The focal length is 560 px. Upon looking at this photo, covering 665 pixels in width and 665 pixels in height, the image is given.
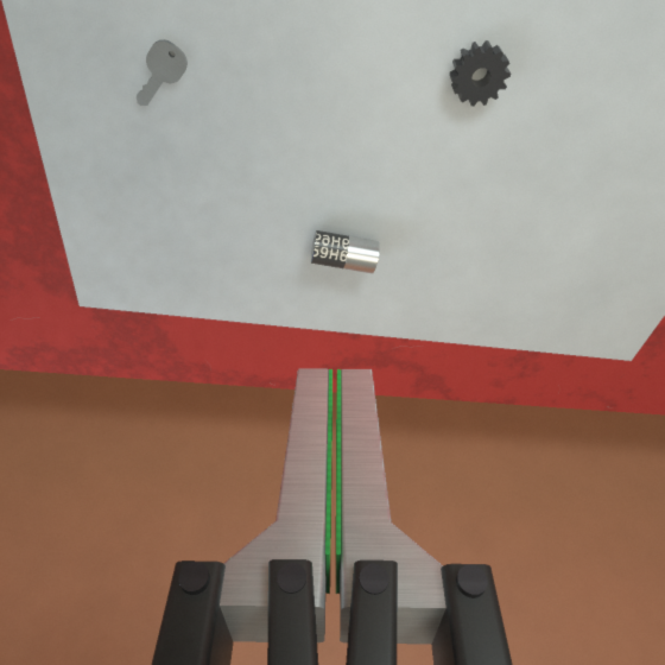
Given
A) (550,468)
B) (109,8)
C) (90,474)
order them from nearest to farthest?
(109,8)
(90,474)
(550,468)

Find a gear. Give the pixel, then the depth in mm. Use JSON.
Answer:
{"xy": [474, 63], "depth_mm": 341}

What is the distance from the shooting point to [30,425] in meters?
0.731

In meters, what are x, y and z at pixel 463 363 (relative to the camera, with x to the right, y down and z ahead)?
(0.128, 0.031, 0.546)

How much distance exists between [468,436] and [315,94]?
21.70 inches

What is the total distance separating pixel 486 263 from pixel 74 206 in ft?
1.073

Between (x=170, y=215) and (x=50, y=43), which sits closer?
(x=50, y=43)

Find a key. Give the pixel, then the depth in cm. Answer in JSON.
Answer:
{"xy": [162, 69], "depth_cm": 35.4}

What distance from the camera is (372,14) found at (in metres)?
0.334

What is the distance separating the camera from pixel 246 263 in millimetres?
463

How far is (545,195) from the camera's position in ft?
1.365

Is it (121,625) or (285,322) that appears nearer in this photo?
(285,322)

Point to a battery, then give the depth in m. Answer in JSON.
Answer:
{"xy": [344, 252], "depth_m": 0.426}

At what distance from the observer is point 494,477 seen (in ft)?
2.422

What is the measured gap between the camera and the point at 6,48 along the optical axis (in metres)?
0.350

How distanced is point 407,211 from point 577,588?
0.495m

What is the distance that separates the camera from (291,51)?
0.349 meters

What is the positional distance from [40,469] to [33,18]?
531 millimetres

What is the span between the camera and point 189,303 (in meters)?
0.495

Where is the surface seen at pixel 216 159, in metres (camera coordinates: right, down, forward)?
(-0.082, -0.123, 0.400)
